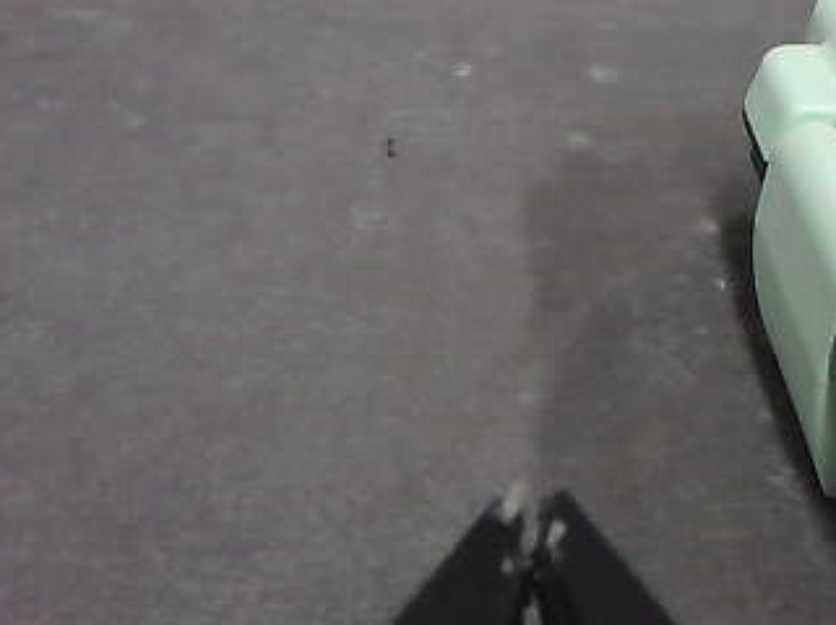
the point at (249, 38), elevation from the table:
0.0 in
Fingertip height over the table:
4.6 in
